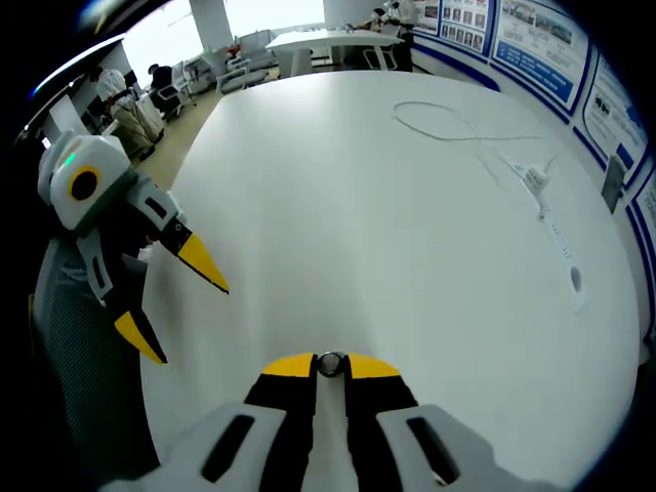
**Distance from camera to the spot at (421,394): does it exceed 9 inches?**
Nope

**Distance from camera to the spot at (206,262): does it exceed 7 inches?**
Nope

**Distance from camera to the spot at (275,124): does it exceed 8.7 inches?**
Yep

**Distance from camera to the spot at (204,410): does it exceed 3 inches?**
Yep

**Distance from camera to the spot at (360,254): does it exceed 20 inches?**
Nope

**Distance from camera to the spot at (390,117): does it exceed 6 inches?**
Yep

